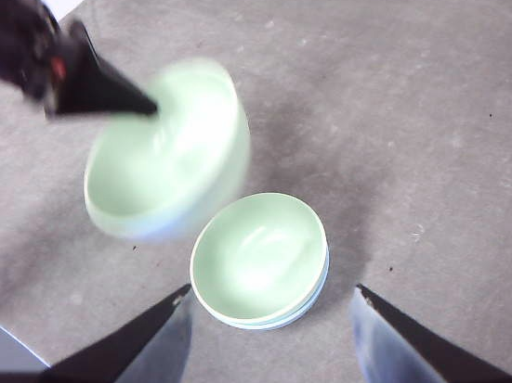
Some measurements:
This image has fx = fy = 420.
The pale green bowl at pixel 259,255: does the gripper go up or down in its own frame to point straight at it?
Down

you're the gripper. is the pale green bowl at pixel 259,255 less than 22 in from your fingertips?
Yes

